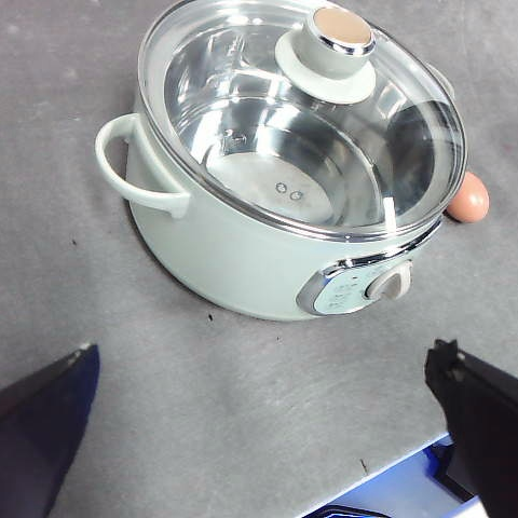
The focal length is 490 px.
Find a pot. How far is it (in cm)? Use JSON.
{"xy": [237, 239], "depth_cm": 29.8}
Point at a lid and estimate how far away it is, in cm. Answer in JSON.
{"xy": [307, 120], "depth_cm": 45.3}
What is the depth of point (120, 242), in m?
0.40
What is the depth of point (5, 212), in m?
0.39
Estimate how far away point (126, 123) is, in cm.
31.3
